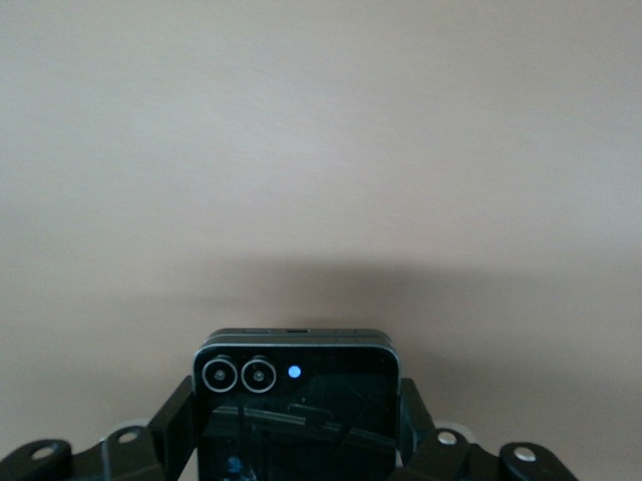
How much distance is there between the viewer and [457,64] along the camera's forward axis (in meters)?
0.214

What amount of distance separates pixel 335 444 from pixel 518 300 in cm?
14.8

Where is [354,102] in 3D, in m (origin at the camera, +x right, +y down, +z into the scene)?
(0.017, -0.079, 0.215)

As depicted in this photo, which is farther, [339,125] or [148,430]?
[339,125]

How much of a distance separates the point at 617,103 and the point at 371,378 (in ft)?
0.694

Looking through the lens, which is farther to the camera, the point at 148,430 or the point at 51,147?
the point at 51,147

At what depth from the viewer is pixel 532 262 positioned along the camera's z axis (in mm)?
227

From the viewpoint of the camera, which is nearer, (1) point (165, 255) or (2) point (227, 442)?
(2) point (227, 442)

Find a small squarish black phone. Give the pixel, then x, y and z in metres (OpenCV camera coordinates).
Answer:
[295,421], at (-0.010, 0.064, 0.139)

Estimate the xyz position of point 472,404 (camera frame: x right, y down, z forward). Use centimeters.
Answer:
(9.1, 9.8, 23.7)

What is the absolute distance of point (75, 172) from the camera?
0.217m

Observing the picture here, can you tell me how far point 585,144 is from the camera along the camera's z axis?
0.721 ft

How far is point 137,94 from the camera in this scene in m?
0.213

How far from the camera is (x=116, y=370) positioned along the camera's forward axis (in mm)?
231

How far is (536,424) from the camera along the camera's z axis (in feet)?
0.784

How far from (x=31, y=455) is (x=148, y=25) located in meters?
0.206

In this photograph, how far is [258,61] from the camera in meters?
0.212

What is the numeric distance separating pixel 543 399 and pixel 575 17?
0.222m
